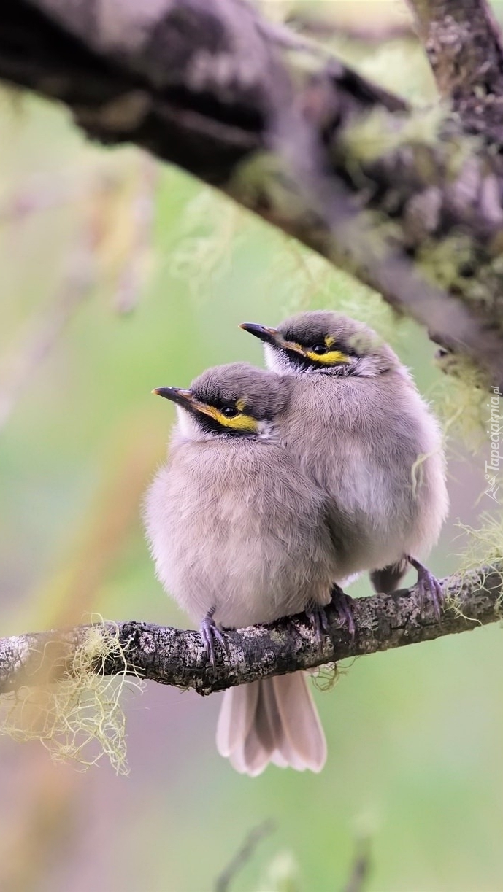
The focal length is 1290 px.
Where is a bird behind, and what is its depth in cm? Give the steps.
Location: (362, 444)
Edge pixels: (308, 313), (437, 610)
Apparent size = sqrt((437 - 308)^2 + (610 - 313)^2) = 324 px
Actual size: about 7.2 cm
Distance from the camera = focal length * actual size / apparent size = 1290 * 7.2 / 324 = 28.7 cm
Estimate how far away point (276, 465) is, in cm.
28.4
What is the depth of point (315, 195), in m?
0.177
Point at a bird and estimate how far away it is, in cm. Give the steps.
Location: (244, 548)
Edge pixels: (215, 367), (276, 763)
Apparent size = sqrt((276 - 215)^2 + (763 - 367)^2) = 401 px
Actual size: about 9.0 cm
Distance from the camera = focal length * actual size / apparent size = 1290 * 9.0 / 401 = 29.0 cm
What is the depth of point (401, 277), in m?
0.185
